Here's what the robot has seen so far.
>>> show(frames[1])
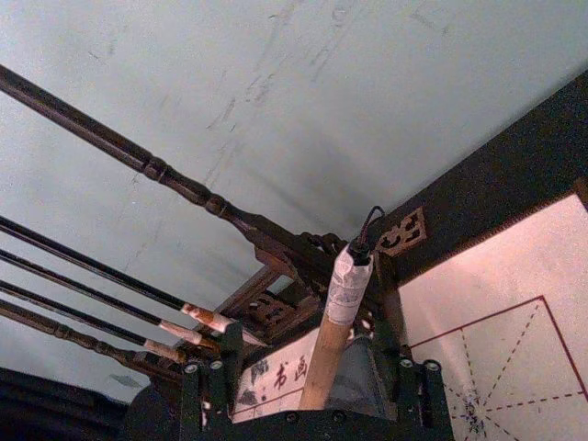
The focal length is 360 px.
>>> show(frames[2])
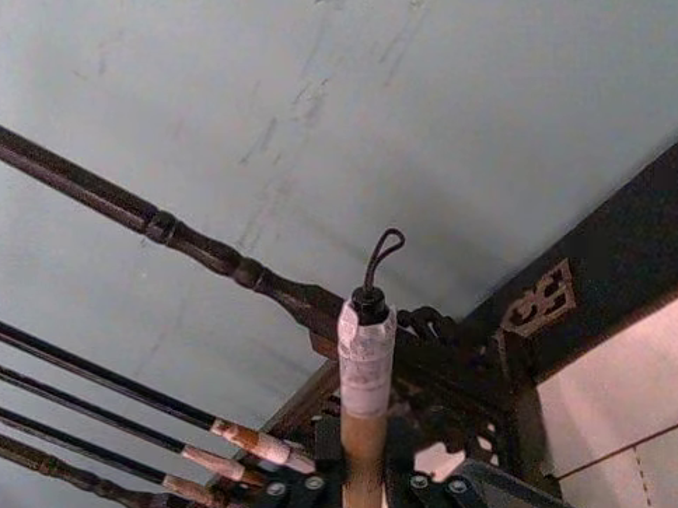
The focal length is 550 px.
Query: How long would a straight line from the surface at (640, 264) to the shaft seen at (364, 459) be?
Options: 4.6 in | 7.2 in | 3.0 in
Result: 7.2 in
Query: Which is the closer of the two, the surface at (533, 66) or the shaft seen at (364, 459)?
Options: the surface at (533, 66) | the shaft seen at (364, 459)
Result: the shaft seen at (364, 459)
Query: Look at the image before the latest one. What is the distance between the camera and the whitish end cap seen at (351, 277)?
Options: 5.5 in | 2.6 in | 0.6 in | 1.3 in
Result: 5.5 in
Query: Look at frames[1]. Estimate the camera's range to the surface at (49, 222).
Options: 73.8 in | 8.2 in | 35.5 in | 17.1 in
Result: 17.1 in
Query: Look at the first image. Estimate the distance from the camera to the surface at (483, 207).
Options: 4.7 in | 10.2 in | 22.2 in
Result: 10.2 in
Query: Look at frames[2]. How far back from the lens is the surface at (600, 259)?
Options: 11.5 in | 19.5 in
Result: 11.5 in
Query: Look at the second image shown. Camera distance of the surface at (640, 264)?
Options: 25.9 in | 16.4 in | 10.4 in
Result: 10.4 in
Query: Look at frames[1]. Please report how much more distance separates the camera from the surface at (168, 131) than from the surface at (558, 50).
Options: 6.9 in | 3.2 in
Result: 3.2 in
